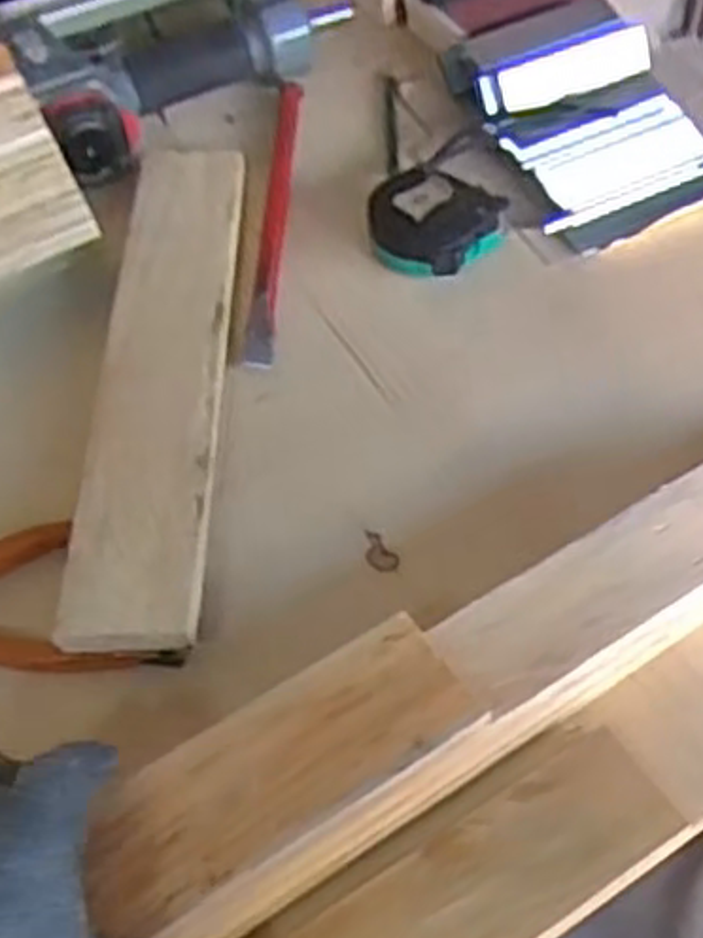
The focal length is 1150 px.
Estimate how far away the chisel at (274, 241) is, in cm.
70.0
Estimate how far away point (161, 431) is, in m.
0.61
